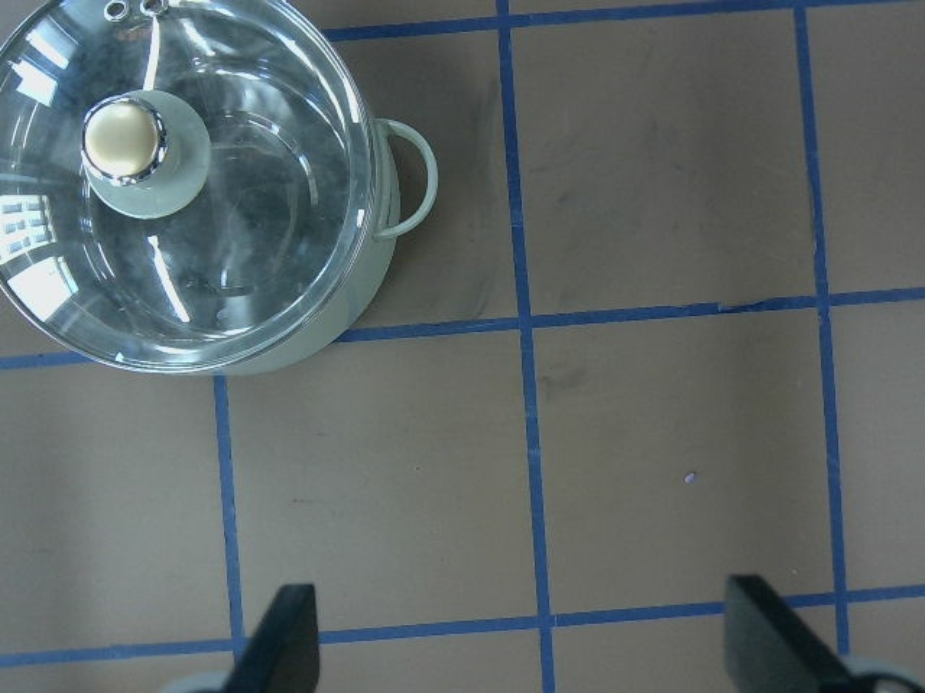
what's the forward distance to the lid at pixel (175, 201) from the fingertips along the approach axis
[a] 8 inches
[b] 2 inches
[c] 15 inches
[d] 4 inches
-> [a]
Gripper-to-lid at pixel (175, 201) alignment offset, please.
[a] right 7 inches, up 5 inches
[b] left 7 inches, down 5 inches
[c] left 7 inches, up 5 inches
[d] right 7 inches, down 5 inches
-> [c]
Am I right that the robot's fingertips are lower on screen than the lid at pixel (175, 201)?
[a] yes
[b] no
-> [a]
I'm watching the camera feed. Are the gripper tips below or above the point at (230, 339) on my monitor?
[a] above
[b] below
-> [b]
